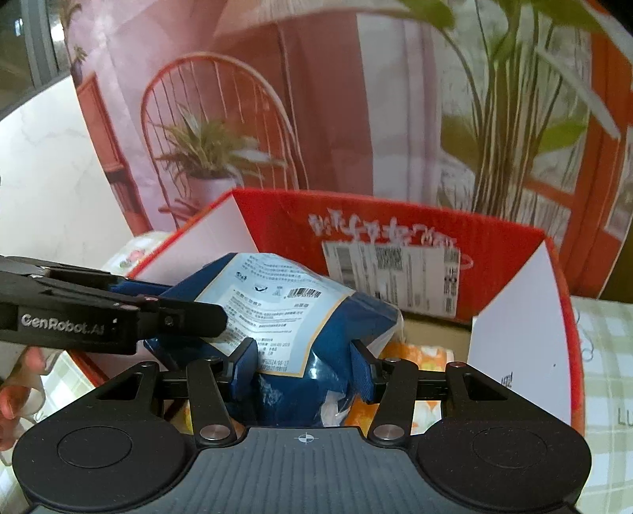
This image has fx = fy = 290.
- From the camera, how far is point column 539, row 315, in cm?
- 14.4cm
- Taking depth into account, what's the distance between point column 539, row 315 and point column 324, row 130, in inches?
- 13.4in
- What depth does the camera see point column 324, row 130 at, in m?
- 0.368m
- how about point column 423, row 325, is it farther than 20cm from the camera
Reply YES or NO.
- YES
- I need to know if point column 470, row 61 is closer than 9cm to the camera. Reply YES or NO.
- NO
